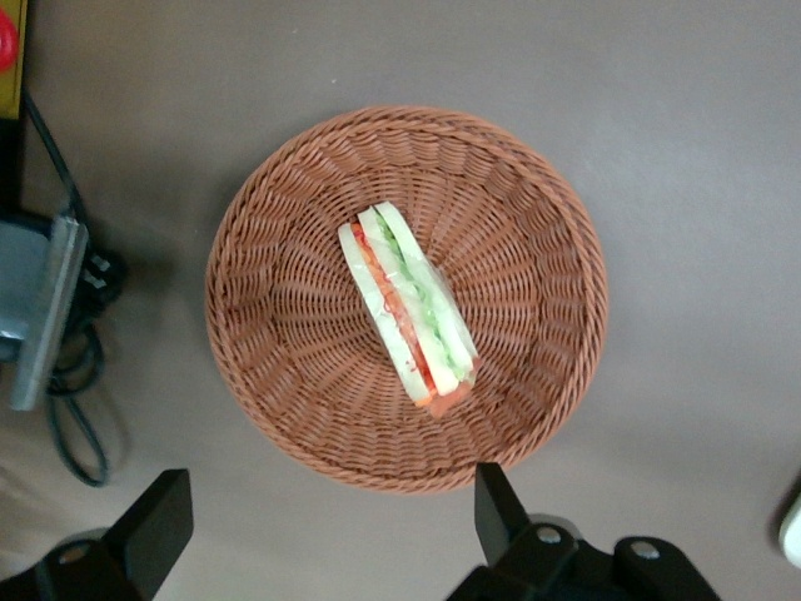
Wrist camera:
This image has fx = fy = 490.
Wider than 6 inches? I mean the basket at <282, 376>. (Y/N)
Y

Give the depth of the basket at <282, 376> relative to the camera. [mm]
405 millimetres

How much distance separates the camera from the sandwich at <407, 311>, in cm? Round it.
31 centimetres

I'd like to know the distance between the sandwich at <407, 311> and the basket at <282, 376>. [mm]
151 millimetres

